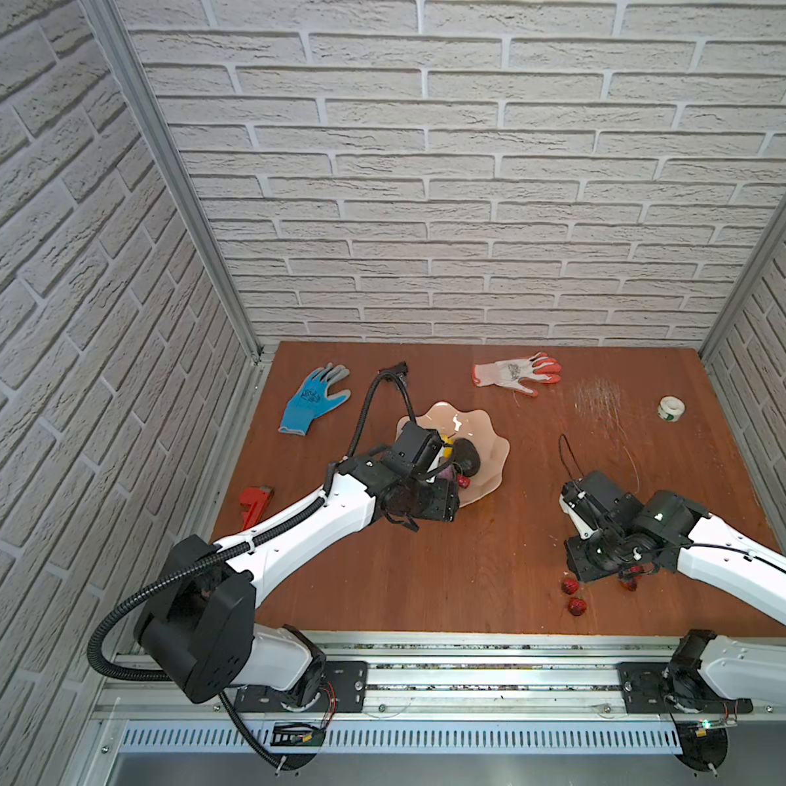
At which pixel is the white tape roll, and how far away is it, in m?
(671, 409), 1.101 m
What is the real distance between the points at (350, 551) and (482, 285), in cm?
66.7
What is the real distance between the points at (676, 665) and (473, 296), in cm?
84.2
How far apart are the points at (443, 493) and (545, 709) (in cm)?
37.1
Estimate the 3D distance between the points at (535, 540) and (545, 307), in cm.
58.6
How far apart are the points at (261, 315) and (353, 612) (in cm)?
75.3
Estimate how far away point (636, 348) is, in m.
1.290
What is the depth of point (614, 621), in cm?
83.3
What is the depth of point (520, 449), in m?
1.055
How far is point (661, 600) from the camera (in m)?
0.852
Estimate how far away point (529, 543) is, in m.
0.916
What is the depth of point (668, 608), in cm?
84.6
